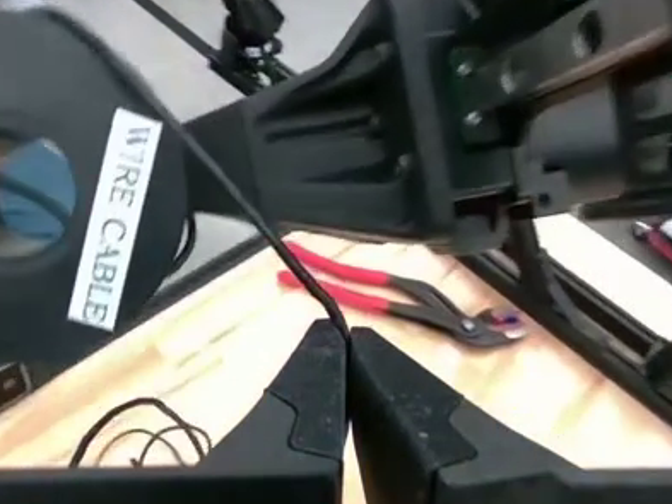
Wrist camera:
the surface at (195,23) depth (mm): 2234
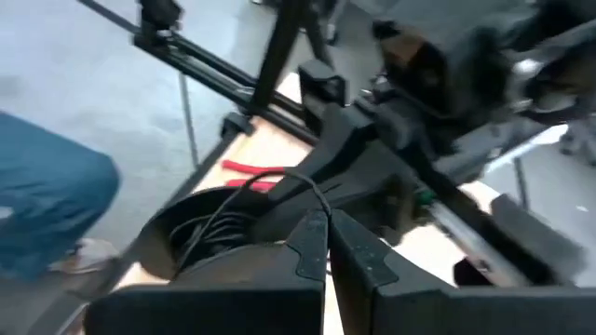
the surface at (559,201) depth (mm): 2281
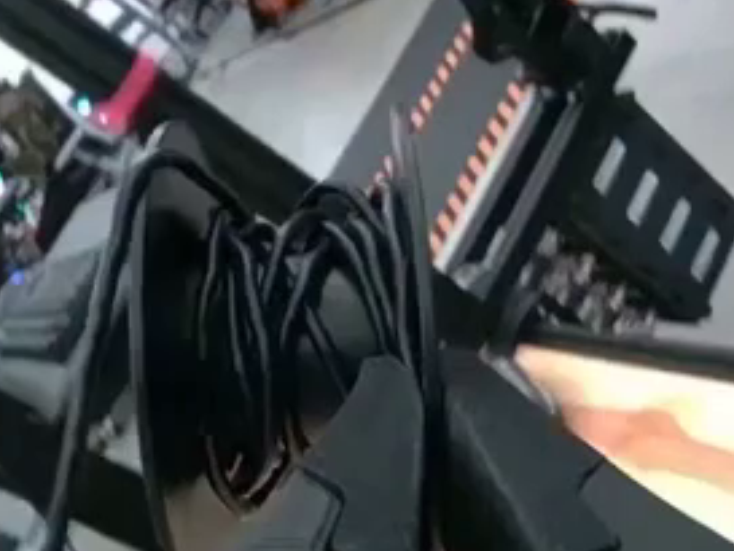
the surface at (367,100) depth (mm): 3251
